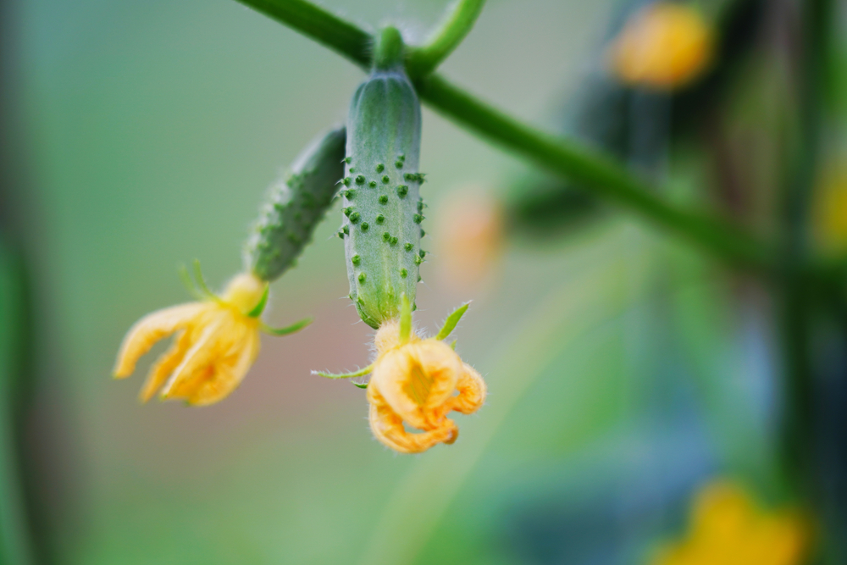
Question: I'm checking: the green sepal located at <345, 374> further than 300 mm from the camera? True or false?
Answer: false

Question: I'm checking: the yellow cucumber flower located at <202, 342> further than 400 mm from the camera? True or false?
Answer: false

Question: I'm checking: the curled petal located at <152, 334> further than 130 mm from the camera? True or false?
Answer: true

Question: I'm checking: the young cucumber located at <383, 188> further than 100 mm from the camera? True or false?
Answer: true

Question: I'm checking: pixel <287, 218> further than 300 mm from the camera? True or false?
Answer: false

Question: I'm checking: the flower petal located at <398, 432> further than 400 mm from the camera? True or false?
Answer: false

